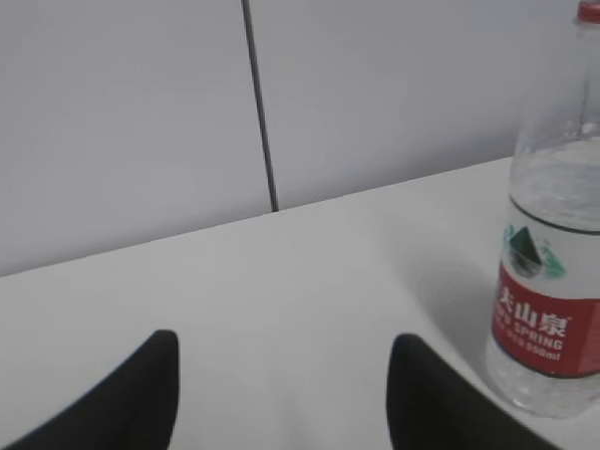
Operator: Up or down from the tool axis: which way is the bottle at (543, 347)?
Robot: down
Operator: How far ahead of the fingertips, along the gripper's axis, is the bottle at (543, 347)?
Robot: 108 millimeters
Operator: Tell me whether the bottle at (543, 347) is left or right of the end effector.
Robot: right
